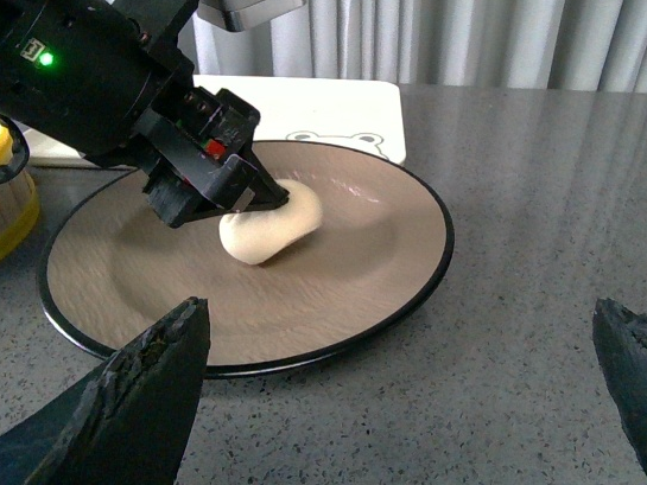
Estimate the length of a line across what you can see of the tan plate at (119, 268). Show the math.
Actual span ≈ 20.8 cm
Edge pixels: (45, 310), (447, 213)
Apparent span = sqrt((447 - 45)^2 + (310 - 213)^2) = 414 px
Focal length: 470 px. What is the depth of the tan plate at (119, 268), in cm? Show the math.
Distance from the camera = focal length * actual span / apparent span = 470 * 20.8 / 414 = 23.6 cm
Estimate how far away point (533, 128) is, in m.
0.549
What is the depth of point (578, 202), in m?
0.398
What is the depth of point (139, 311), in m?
0.227
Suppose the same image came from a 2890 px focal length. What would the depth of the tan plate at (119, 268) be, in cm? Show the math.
Distance from the camera = focal length * actual span / apparent span = 2890 * 20.8 / 414 = 145.2 cm
